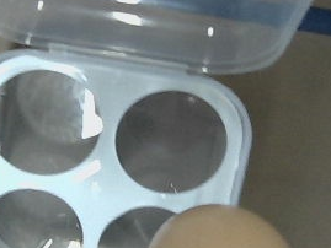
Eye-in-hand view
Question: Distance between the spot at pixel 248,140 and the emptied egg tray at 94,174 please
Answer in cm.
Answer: 5.8

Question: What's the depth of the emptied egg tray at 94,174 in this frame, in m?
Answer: 0.211

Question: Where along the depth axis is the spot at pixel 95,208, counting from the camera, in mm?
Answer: 214

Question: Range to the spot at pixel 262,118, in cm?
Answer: 23.2

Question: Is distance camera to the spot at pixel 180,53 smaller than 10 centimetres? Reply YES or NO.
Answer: NO

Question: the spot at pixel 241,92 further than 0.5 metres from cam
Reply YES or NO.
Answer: NO

